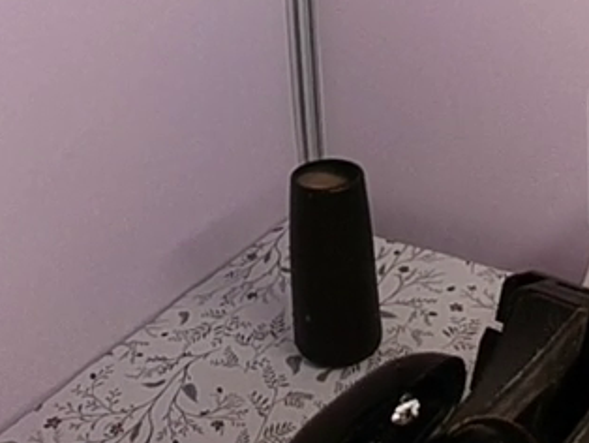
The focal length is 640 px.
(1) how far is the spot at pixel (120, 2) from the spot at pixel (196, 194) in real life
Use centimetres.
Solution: That's roughly 26.6 cm.
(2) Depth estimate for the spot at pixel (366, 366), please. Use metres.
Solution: Maybe 0.678 m.
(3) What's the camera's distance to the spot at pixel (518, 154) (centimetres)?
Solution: It's roughly 78.1 cm from the lens.
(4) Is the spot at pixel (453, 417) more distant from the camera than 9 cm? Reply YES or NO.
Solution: YES
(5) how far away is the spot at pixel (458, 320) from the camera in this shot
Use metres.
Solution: 0.731 m or so.
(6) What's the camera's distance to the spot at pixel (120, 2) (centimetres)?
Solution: It's roughly 63.6 cm from the lens.
